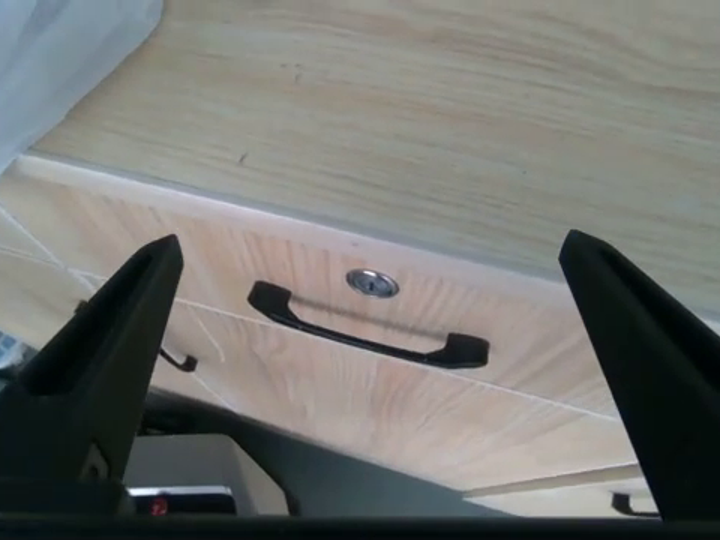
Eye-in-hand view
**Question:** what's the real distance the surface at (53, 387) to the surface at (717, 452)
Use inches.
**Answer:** About 4.0 in

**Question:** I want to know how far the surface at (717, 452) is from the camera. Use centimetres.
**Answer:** About 7.1 cm

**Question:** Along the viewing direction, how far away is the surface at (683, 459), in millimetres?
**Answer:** About 79 mm

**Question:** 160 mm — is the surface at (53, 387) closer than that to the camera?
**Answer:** Yes

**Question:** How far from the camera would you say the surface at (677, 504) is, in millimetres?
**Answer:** About 81 mm

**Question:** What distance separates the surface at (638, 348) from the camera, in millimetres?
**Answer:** About 90 mm

